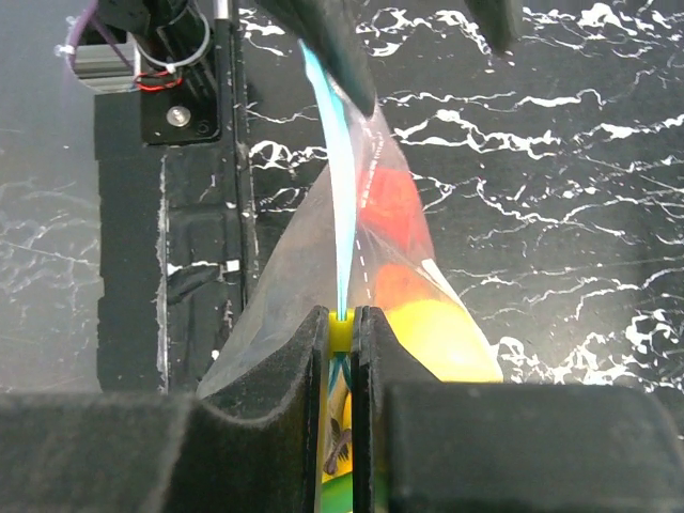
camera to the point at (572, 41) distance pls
43.9 cm
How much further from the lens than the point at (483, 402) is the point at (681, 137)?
38.3 cm
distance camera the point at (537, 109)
42.4 cm
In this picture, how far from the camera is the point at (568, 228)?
40.0 cm
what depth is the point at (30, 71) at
44.2 cm
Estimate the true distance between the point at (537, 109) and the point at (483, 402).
45.3 cm
